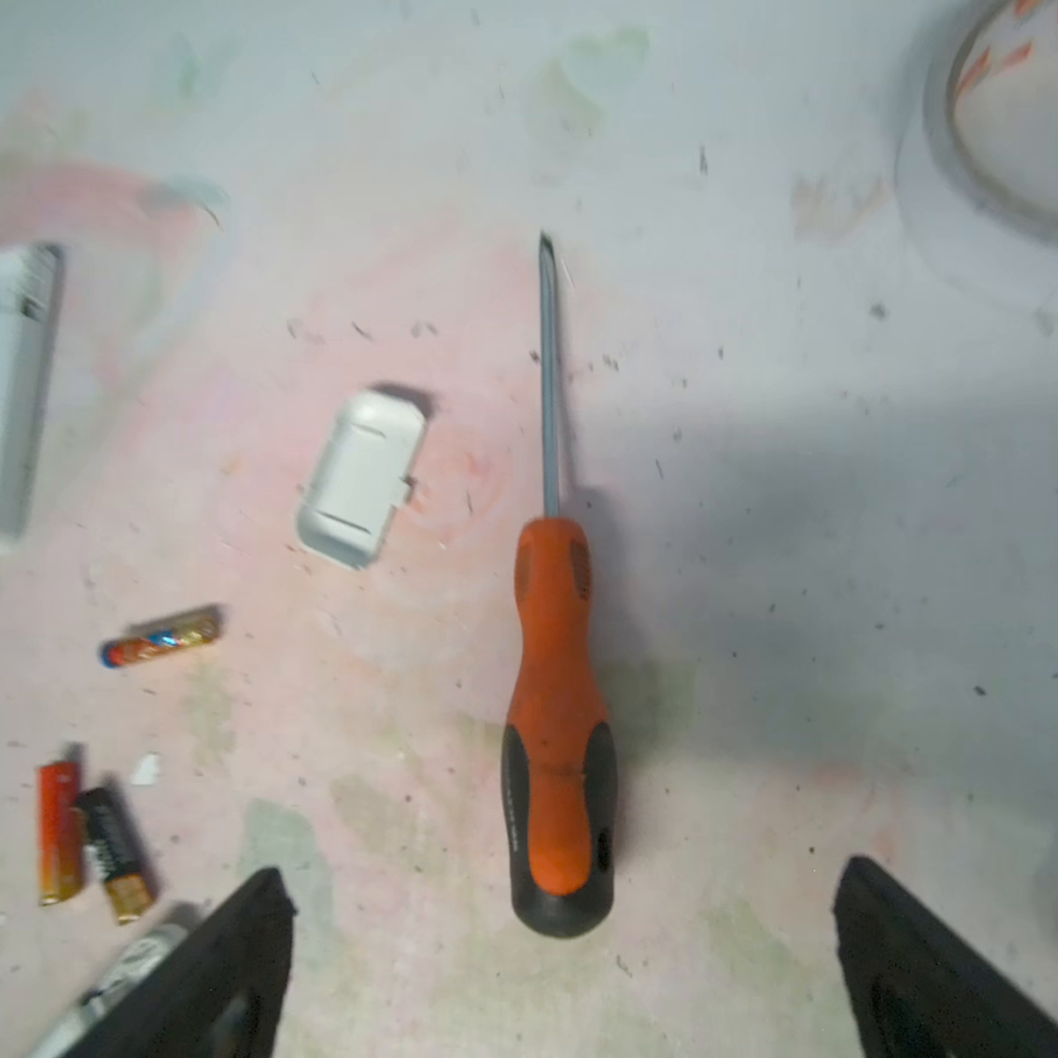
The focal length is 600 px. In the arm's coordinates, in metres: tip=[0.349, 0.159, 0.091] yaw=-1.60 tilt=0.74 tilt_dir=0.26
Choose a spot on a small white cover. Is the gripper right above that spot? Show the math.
Small white cover: pixel (362, 477)
Going straight down, the gripper lands at: (600, 837)
Offset right in the image ≈ -0.087 m
Offset up in the image ≈ 0.102 m
Image right, in the arm's axes = (cos(yaw), sin(yaw)) = (cos(-1.60), sin(-1.60)) = (-0.029, -1.000)
Image up, in the arm's axes = (-sin(yaw), cos(yaw)) = (1.000, -0.029)
Move = offset right * image right + offset up * image up = -0.087 * (-0.029, -1.000) + 0.102 * (1.000, -0.029) = (0.105, 0.084) m
Goal = tip + move = (0.349, 0.159) + (0.105, 0.084) = (0.454, 0.243) m
Distance to move = sqrt(0.105^2 + 0.084^2) = 0.134 m
Lined up (within 0.02 m)? 0.134 >= 0.02, so no
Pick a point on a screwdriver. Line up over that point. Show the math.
Screwdriver: pixel (555, 697)
Going straight down, the gripper lands at: (600, 837)
Offset right in the image ≈ -0.011 m
Offset up in the image ≈ 0.030 m
Image right, in the arm's axes = (cos(yaw), sin(yaw)) = (cos(-1.60), sin(-1.60)) = (-0.029, -1.000)
Image up, in the arm's axes = (-sin(yaw), cos(yaw)) = (1.000, -0.029)
Move = offset right * image right + offset up * image up = -0.011 * (-0.029, -1.000) + 0.030 * (1.000, -0.029) = (0.030, 0.010) m
Goal = tip + move = (0.349, 0.159) + (0.030, 0.010) = (0.379, 0.169) m
Distance to move = sqrt(0.030^2 + 0.010^2) = 0.032 m
Already lined up (within 0.02 m)? 0.032 >= 0.02, so no
